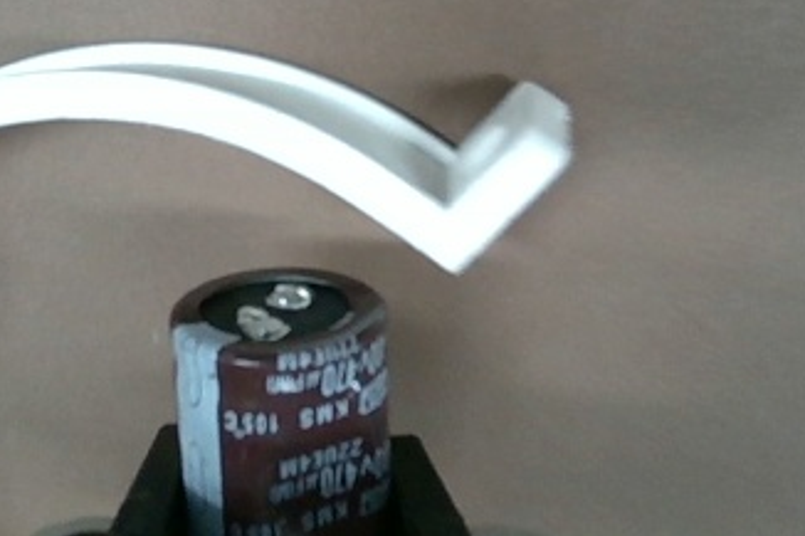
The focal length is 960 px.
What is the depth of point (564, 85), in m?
0.157
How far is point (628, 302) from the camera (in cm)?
16.6
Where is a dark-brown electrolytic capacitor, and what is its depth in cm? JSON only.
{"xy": [280, 490], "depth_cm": 12.5}
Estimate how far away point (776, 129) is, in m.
0.155
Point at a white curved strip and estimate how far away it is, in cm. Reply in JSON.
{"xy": [58, 100], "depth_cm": 14.0}
